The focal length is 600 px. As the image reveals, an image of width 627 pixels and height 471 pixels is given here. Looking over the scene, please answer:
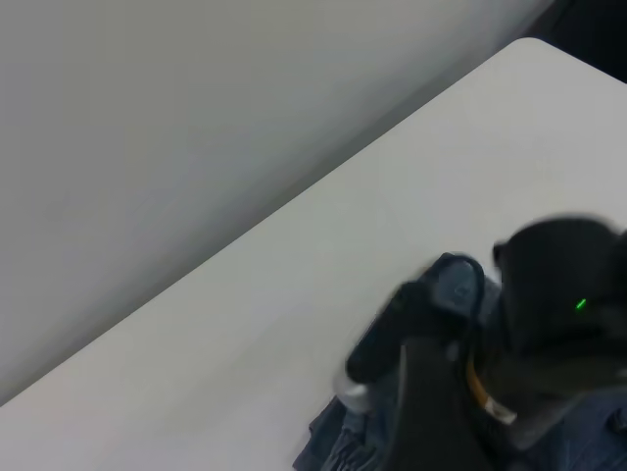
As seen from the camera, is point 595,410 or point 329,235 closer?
point 595,410

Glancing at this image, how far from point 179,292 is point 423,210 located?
0.789ft

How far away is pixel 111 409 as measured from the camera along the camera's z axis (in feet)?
1.621

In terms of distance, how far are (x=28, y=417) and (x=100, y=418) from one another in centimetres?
6.3

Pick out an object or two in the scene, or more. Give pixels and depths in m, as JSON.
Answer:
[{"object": "grey wall", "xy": [147, 147], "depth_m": 0.460}]

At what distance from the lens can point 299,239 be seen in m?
0.571

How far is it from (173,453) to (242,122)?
27.3 centimetres

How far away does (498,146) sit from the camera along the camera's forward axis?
0.603 meters

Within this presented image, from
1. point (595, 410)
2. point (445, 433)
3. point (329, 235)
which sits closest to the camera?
point (445, 433)

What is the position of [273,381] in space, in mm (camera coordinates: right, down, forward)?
(-38, 112, 486)

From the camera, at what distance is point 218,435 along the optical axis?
1.528ft

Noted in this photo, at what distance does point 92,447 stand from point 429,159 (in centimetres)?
40.2

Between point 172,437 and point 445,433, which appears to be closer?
point 445,433

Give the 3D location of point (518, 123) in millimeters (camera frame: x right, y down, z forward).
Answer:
(203, -122, 619)

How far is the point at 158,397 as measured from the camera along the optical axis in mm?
494

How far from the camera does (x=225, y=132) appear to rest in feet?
1.670

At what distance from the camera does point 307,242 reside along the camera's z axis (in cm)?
56.7

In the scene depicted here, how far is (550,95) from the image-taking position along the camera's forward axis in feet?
2.094
